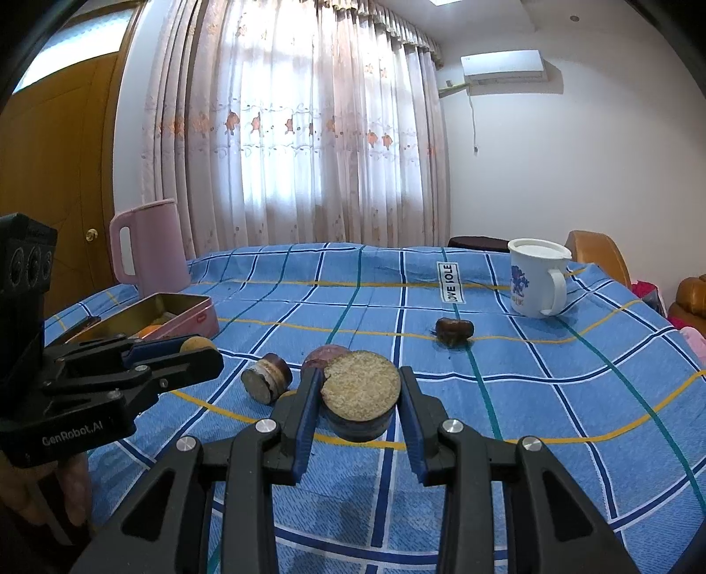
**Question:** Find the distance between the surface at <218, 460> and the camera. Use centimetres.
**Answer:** ~6.4 centimetres

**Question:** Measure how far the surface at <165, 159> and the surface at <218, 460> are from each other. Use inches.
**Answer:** ~49.5 inches

